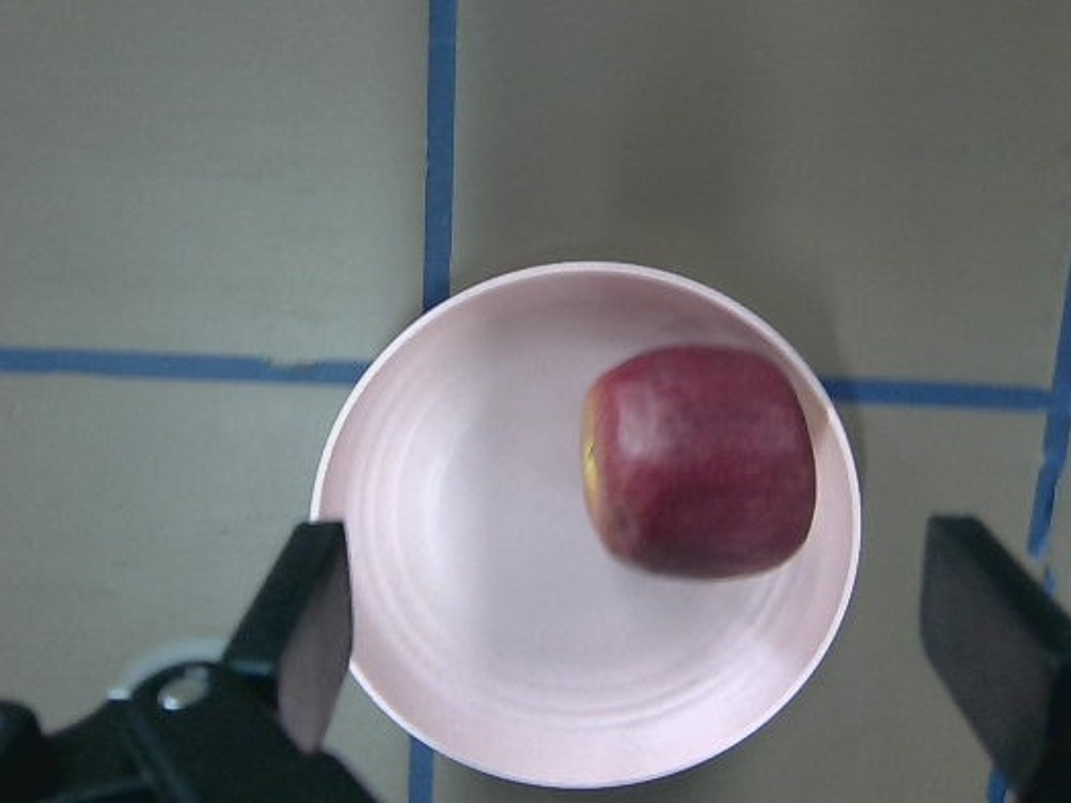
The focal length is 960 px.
If the photo were mistakenly rotated 180 degrees and then flipped left-to-right, which side of centre would the apple be on, right or left? Format: JSON
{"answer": "right"}

Suppose the picture is shown in a mirror. Does the apple then appear on the right? Format: JSON
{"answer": "no"}

